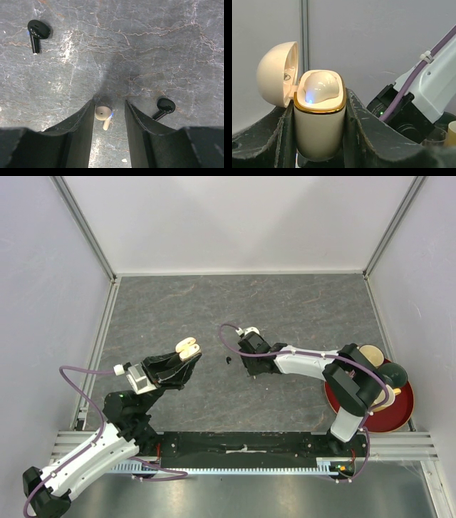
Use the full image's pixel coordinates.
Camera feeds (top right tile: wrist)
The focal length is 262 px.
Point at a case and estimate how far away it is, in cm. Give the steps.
Location: (319, 132)
Edge pixels: (274, 47), (341, 146)
Size in the image = sqrt((341 - 274)^2 + (146 - 47)^2) = 120 px
True size ≈ 5.1 cm
Distance = focal length * true size / size in the image = 262 * 5.1 / 120 = 11.1 cm
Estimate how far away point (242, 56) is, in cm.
84.6
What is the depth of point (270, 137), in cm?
8.3
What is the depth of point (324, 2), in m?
0.99
